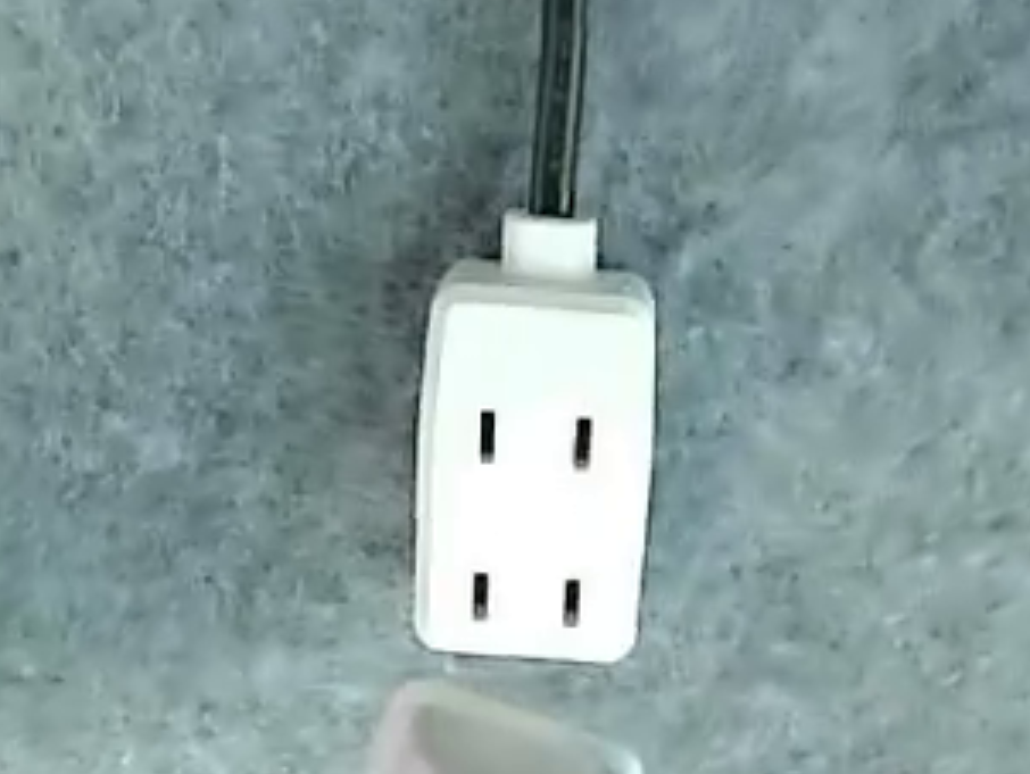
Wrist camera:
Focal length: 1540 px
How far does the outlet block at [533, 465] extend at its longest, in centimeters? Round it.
close to 6 cm
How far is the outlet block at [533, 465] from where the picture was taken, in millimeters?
Looks like 198 mm.
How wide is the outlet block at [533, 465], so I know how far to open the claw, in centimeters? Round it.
Roughly 3 cm.
